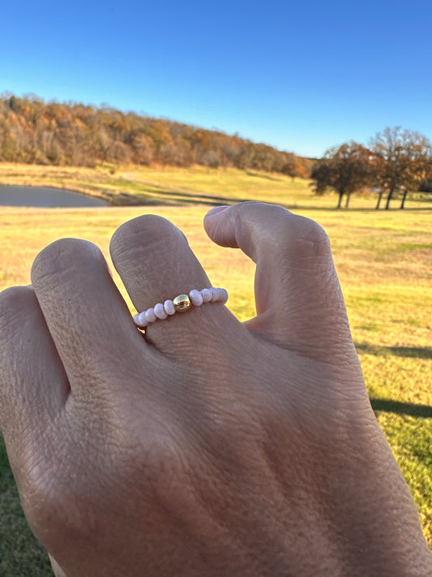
What's the real length of the beaded ring seen at column 180, row 305, longest dimension? Use m. Tell me briefly. Around 0.021 m, longest side.
What's the distance from my viewpoint to the beaded ring seen at column 180, row 305? Use m. Answer in a sentence. I'd estimate 0.137 m.
